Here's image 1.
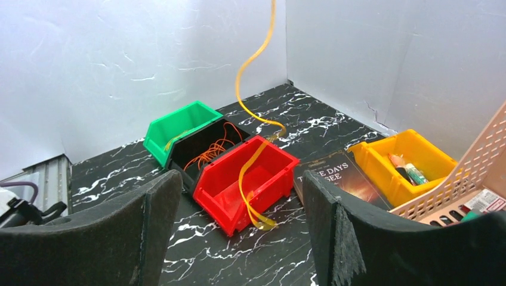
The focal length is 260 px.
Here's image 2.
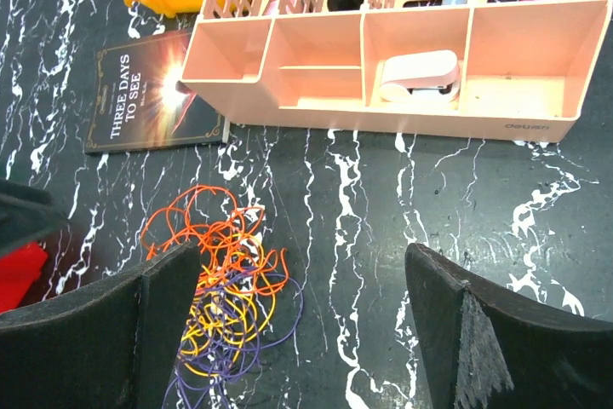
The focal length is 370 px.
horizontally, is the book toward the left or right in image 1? right
